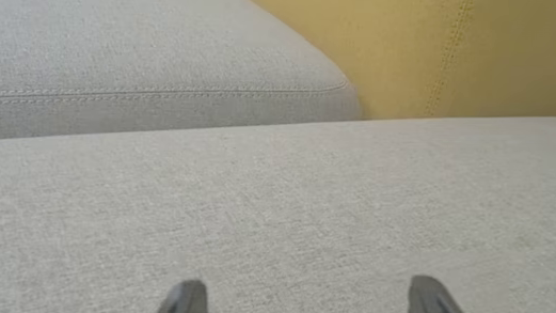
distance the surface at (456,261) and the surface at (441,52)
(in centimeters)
~41.1 cm.
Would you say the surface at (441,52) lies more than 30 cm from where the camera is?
Yep.
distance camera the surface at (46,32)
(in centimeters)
~51.6 cm.
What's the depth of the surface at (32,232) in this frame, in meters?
~0.215 m.
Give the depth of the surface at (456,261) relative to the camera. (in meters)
~0.232 m.
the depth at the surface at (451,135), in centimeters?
~41.1 cm.
